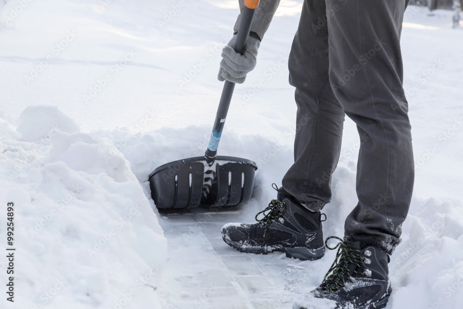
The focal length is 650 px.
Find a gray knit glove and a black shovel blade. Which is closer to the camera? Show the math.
Gray knit glove: pixel (238, 60), depth ≈ 186.5 cm
Black shovel blade: pixel (203, 182), depth ≈ 207.4 cm
Compare the depths: 186.5 < 207.4
Closer to the camera: gray knit glove
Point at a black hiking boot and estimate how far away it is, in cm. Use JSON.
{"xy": [280, 230], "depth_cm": 188.6}
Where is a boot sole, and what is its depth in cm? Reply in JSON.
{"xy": [288, 251], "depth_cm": 188.2}
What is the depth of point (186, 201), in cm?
207.1
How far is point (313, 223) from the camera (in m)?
1.877
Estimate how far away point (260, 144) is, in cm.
226.3
